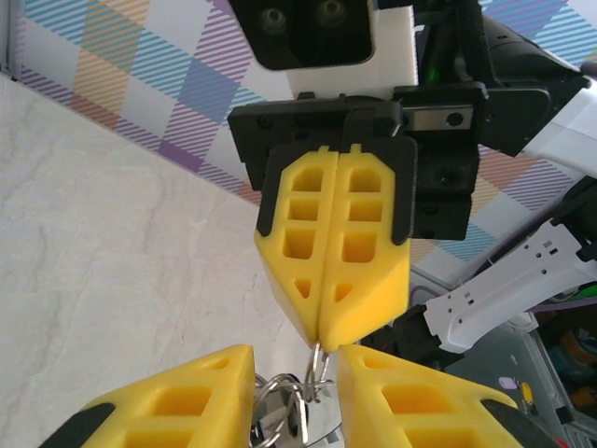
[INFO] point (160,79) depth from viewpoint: 64 centimetres.
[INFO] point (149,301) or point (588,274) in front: Point (588,274).
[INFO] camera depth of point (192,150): 72 centimetres.
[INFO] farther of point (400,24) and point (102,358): Point (102,358).
